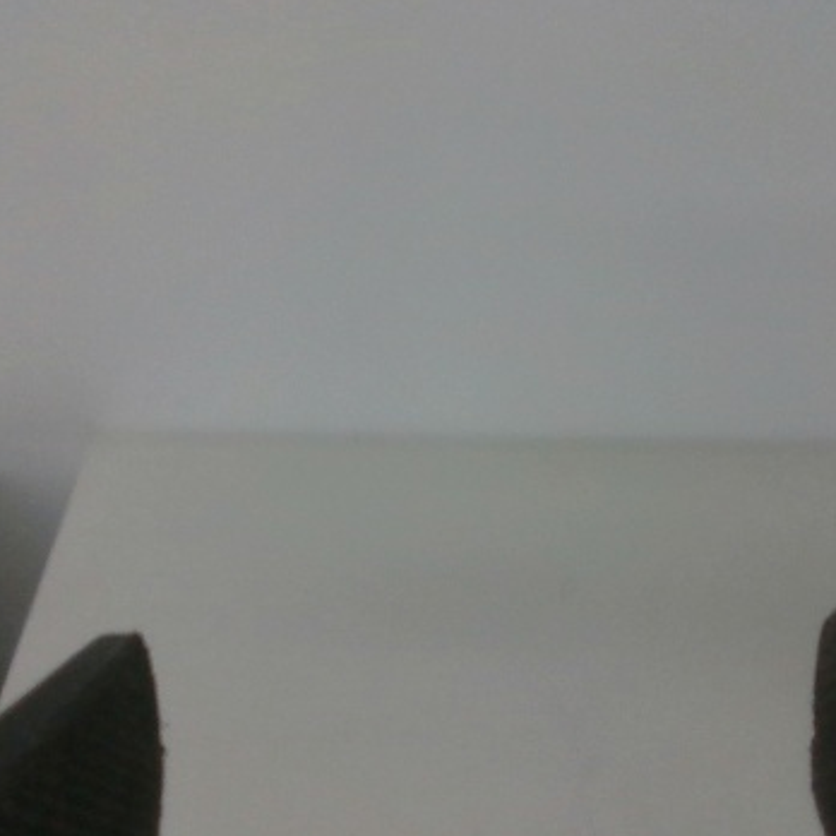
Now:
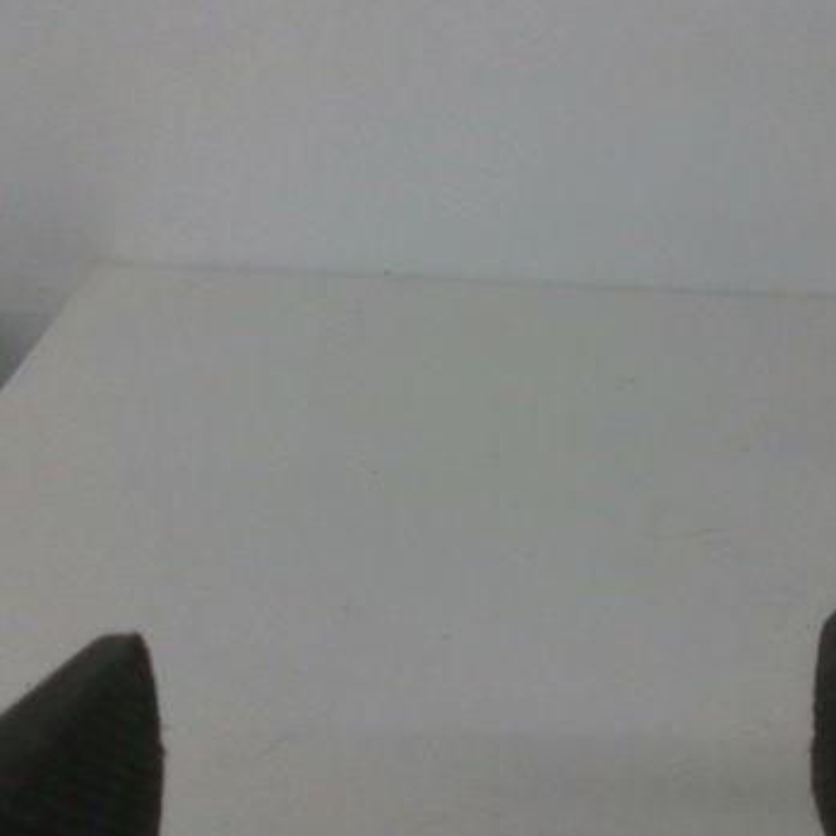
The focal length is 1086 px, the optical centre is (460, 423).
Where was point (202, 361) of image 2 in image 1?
[208, 570]
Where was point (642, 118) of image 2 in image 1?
[597, 317]
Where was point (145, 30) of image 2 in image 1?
[129, 264]
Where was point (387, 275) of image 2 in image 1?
[368, 437]
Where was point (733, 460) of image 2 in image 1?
[673, 679]
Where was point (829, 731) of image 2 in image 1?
on the gripper
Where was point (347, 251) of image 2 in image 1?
[329, 422]
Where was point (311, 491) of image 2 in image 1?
[312, 746]
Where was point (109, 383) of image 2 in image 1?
[127, 607]
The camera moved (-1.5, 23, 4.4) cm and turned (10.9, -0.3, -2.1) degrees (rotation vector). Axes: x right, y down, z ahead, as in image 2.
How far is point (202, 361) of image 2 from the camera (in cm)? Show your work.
Same point in image 1: (208, 570)
Lens distortion: small
Without the rotation = (208, 570) rotated by (-10.9, 0.3, 2.1) degrees = (194, 778)
Shift in y = 778 - 361 = 417 px
Pixels from centre = 778 - 423 = 355 px
Depth = (focal length * move down - pixels from centre * move ahead) / shift = (1086 * 23 - 355 * 4.4) / 417 = (24978 - 1562) / 417 = 23416 / 417 = 56.2 cm
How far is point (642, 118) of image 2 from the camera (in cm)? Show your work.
Same point in image 1: (597, 317)
Lens distortion: small
Without the rotation = (597, 317) rotated by (-10.9, 0.3, 2.1) degrees = (603, 529)
Shift in y = 529 - 118 = 411 px
Pixels from centre = 529 - 423 = 106 px
Depth = (focal length * move down - pixels from centre * move ahead) / shift = (1086 * 23 - 106 * 4.4) / 411 = (24978 - 466.4) / 411 = 24511.6 / 411 = 59.6 cm
